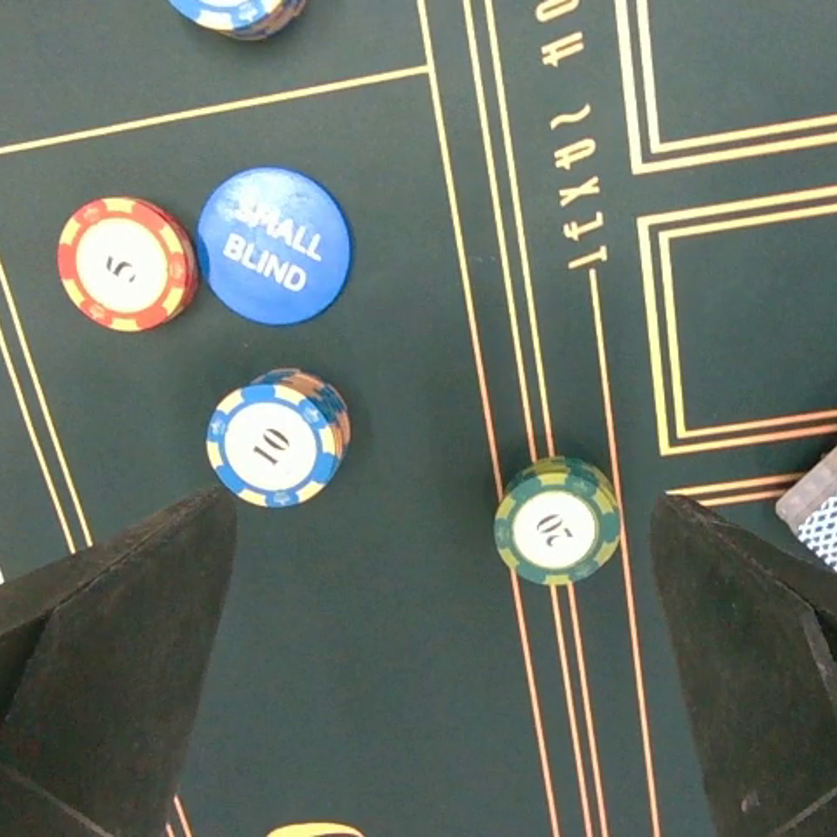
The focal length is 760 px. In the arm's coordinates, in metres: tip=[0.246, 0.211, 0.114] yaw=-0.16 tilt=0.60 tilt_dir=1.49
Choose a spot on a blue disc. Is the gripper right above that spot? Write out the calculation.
Blue disc: at (272, 225)
Where the gripper would land: (460, 387)
Error right in the image ~ -0.059 m
Error up in the image ~ 0.052 m
Image right, in the arm's axes = (cos(yaw), sin(yaw)) = (cos(-0.16), sin(-0.16)) = (0.987, -0.159)
Image up, in the arm's axes = (-sin(yaw), cos(yaw)) = (0.159, 0.987)
Move = error right * image right + error up * image up = -0.059 * (0.987, -0.159) + 0.052 * (0.159, 0.987) = (-0.050, 0.061) m
Target = tip + move = (0.246, 0.211) + (-0.050, 0.061) = (0.196, 0.272) m
Distance to move = sqrt((-0.050)**2 + 0.061**2) = 0.079 m
Lined up (within 0.02 m)? 0.079 >= 0.02, so no
